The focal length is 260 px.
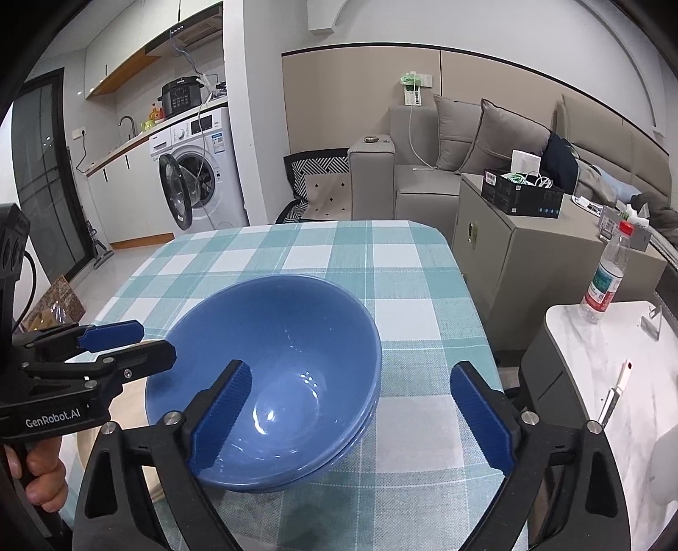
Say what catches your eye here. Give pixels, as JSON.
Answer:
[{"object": "plate", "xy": [129, 407]}]

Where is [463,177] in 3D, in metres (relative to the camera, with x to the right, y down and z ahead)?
(0.366, -0.376, 0.732)

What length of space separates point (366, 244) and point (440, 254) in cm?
13.3

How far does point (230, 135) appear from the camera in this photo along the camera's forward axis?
1100 mm

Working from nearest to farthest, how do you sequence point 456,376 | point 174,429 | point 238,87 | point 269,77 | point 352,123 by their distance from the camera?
1. point 174,429
2. point 456,376
3. point 238,87
4. point 269,77
5. point 352,123

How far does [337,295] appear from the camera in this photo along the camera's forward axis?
19.1cm

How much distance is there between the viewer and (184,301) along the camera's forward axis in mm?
369

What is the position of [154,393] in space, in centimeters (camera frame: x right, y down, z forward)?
(-13.7, 7.0, 13.2)

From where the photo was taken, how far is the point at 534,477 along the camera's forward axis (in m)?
0.04

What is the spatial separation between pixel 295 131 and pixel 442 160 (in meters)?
1.01

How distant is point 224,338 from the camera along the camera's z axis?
206mm

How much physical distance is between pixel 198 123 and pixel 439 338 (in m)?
1.52

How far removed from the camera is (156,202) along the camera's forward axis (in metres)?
1.43

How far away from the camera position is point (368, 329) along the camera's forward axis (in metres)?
0.16

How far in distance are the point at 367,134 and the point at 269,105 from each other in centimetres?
67.1

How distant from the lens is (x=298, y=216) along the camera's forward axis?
1722 millimetres

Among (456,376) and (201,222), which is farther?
(201,222)
